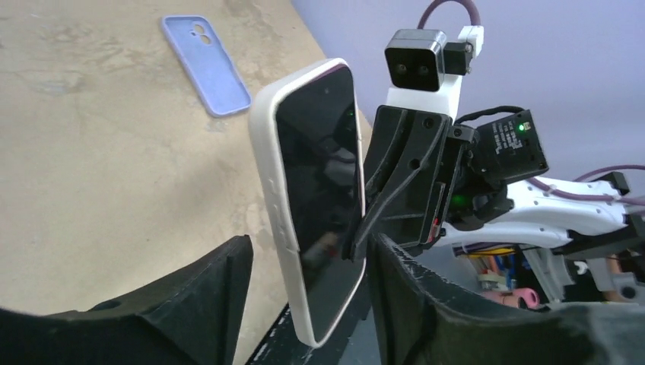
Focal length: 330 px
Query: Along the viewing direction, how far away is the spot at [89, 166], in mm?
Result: 327
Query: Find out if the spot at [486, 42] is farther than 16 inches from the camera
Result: yes
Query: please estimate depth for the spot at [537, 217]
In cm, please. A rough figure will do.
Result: 40
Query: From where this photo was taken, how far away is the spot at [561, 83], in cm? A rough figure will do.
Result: 56
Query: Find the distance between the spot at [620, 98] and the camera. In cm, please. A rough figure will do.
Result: 54
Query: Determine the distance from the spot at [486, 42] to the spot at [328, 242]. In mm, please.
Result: 581
